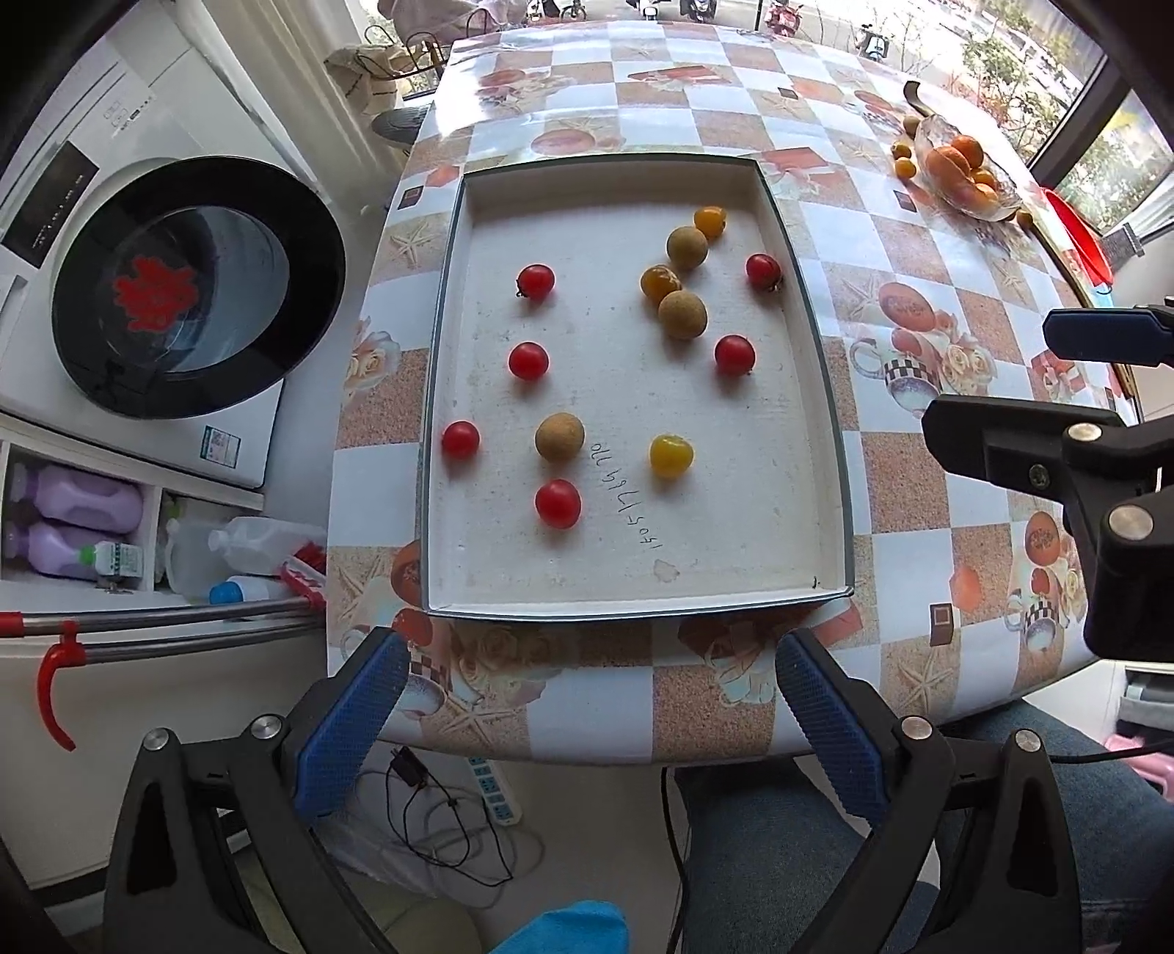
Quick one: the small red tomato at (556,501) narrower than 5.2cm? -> yes
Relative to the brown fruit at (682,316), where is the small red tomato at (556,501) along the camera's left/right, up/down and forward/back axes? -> left by 6.6cm / down by 9.9cm / back by 0.5cm
